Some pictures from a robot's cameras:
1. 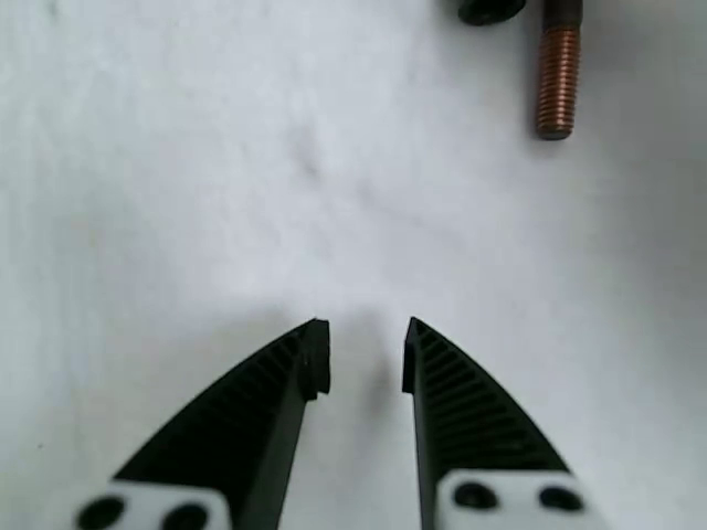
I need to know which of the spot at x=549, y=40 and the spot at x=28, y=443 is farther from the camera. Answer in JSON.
{"estimate": "spot at x=28, y=443"}

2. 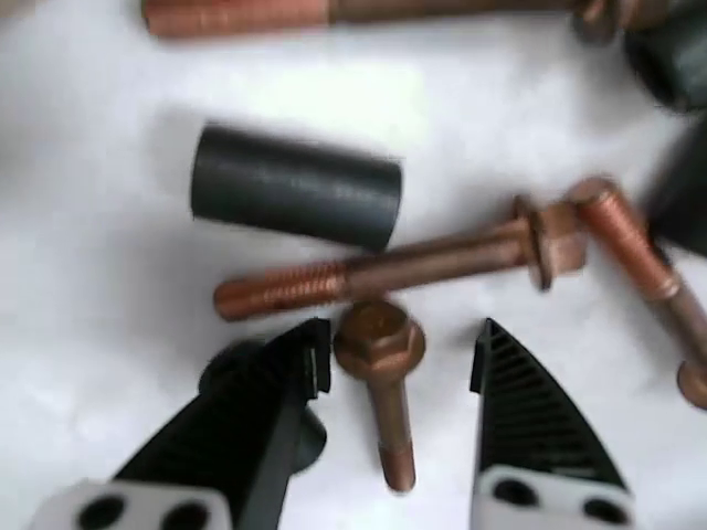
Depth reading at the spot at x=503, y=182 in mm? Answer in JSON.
{"estimate_mm": 101}

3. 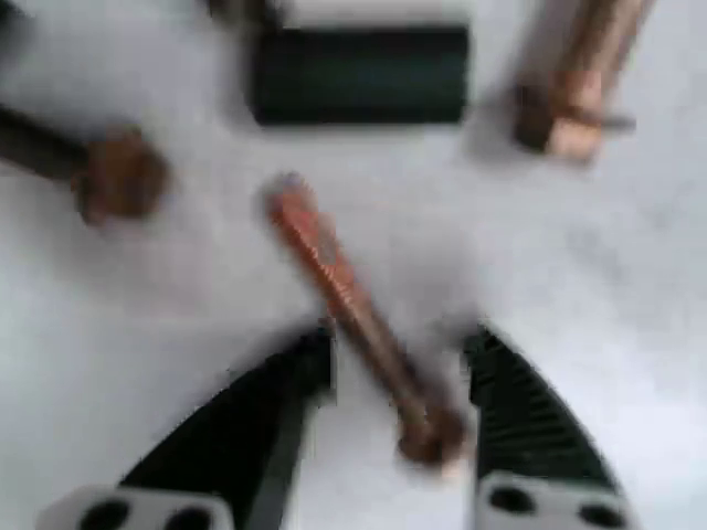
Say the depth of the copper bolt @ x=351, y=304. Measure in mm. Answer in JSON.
{"estimate_mm": 114}

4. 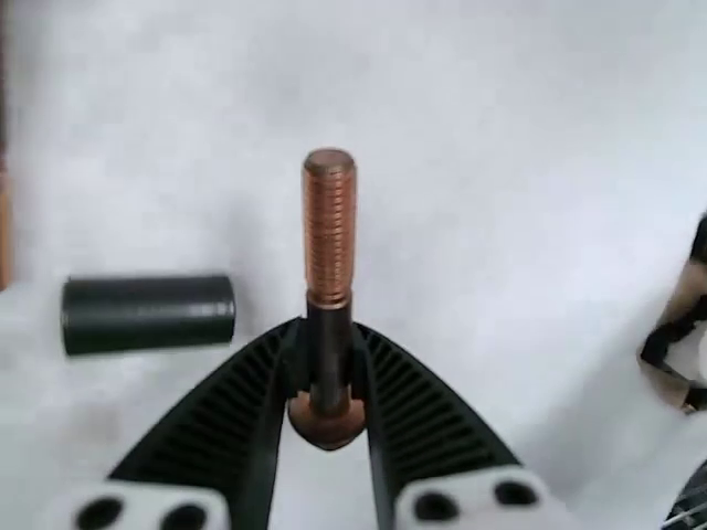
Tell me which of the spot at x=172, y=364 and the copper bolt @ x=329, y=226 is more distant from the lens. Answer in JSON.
{"estimate": "spot at x=172, y=364"}

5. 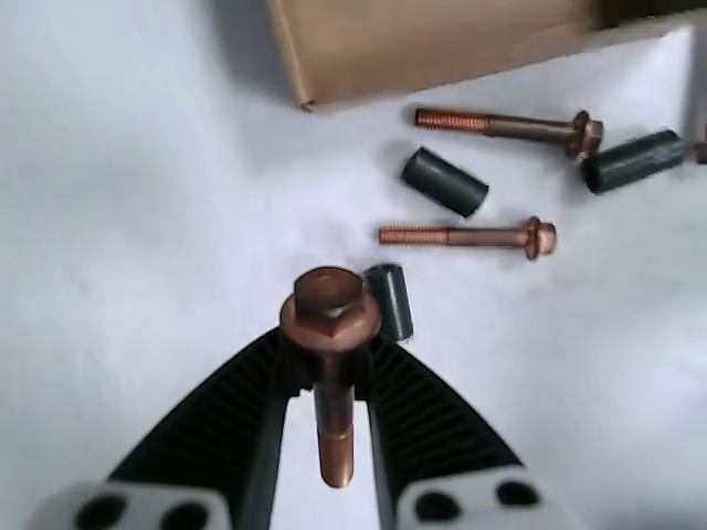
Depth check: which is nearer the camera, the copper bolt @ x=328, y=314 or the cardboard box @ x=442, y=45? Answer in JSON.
{"estimate": "copper bolt"}

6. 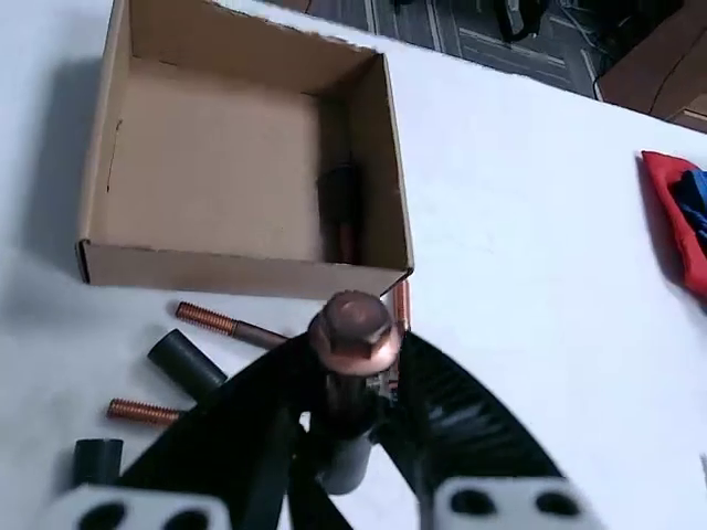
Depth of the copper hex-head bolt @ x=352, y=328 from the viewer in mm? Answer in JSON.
{"estimate_mm": 107}

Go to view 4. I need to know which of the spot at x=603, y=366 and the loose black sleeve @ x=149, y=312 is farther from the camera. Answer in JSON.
{"estimate": "spot at x=603, y=366"}

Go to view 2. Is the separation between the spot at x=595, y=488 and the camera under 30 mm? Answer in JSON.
{"estimate": false}

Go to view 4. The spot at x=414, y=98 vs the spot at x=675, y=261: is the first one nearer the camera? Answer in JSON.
{"estimate": true}

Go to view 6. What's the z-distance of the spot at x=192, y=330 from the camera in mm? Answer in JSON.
{"estimate_mm": 251}

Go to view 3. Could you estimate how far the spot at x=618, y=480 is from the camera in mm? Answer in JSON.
{"estimate_mm": 138}

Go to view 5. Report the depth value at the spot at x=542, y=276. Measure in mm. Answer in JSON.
{"estimate_mm": 227}

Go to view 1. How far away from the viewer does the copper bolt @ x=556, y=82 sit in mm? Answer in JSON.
{"estimate_mm": 129}

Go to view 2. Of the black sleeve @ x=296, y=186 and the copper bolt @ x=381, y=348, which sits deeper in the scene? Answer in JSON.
{"estimate": "copper bolt"}

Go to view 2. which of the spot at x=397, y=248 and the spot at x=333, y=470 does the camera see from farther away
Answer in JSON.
{"estimate": "spot at x=333, y=470"}

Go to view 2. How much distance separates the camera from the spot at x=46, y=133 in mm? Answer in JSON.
{"estimate_mm": 92}

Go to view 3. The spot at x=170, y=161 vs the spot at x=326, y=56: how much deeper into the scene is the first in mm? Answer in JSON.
{"estimate_mm": 26}

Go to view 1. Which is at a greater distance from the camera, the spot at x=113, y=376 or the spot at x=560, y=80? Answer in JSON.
{"estimate": "spot at x=113, y=376"}

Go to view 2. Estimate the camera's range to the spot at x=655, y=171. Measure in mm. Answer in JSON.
{"estimate_mm": 100}

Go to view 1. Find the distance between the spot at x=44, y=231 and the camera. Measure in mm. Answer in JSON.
{"estimate_mm": 159}

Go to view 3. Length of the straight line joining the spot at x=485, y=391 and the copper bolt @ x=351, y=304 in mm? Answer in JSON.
{"estimate_mm": 34}

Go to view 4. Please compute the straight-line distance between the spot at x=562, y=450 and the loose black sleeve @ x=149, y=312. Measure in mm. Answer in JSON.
{"estimate_mm": 196}

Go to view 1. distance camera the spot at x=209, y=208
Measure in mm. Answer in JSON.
{"estimate_mm": 149}

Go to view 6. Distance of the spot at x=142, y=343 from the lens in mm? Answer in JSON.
{"estimate_mm": 240}

